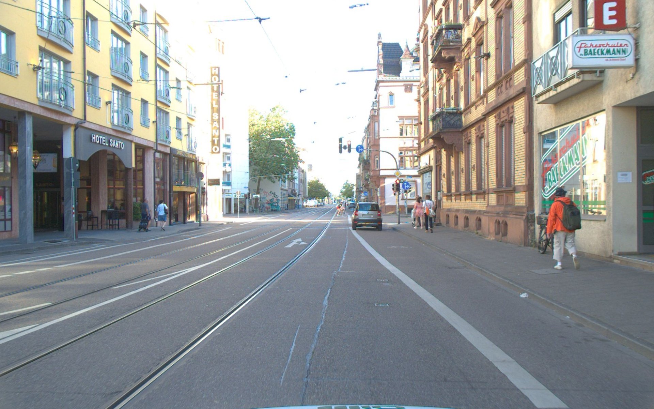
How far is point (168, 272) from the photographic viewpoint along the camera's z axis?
14.0 m

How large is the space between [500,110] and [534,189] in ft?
12.8

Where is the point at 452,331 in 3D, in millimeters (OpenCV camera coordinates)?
(1536, 1595, 7044)

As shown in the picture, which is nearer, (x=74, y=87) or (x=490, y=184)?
(x=490, y=184)

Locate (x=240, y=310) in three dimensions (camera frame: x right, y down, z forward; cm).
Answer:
(-147, 167, 882)

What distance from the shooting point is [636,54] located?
35.0ft

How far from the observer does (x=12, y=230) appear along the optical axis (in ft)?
82.5

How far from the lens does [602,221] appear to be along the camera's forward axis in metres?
12.4

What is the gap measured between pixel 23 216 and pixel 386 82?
5713 cm

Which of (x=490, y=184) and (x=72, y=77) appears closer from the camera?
(x=490, y=184)

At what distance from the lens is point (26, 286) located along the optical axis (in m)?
12.5

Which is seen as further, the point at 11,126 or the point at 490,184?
the point at 11,126

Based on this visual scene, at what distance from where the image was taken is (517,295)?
9.69m

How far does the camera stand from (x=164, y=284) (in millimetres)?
11965

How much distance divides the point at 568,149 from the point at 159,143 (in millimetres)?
28280

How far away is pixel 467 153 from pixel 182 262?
1486 cm

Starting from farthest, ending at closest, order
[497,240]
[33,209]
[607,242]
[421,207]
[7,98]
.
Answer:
[421,207] → [33,209] → [7,98] → [497,240] → [607,242]

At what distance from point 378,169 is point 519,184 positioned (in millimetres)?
57211

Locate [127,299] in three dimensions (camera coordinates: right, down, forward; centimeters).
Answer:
(-382, 175, 1024)

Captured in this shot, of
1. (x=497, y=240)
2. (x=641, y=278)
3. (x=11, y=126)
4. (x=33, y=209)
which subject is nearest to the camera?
(x=641, y=278)

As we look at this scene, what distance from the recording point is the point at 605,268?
11.0 metres

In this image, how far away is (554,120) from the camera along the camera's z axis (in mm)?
15133

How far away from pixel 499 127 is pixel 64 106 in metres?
18.0
